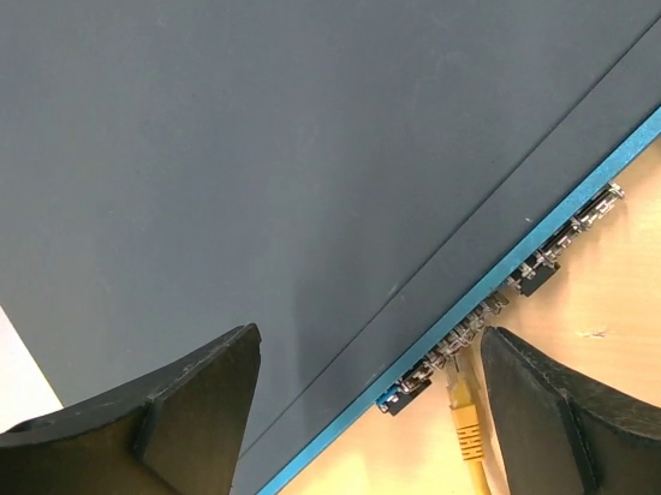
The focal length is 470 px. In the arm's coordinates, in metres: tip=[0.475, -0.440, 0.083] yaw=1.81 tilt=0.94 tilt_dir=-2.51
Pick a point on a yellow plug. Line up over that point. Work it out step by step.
Yellow plug: at (463, 415)
Going straight down, the gripper lands at: (381, 331)
Offset right in the picture ≈ 0.017 m
Offset up in the picture ≈ -0.036 m
Picture right, in the arm's axes = (cos(yaw), sin(yaw)) = (cos(1.81), sin(1.81)) = (-0.237, 0.972)
Picture up, in the arm's axes = (-sin(yaw), cos(yaw)) = (-0.972, -0.237)
Move = offset right * picture right + offset up * picture up = 0.017 * (-0.237, 0.972) + (-0.036) * (-0.972, -0.237) = (0.031, 0.025) m
Goal = tip + move = (0.475, -0.440) + (0.031, 0.025) = (0.506, -0.415) m
Distance to move = sqrt(0.031^2 + 0.025^2) = 0.040 m
Lined up to begin with (within 0.02 m)? 0.040 >= 0.02, so no
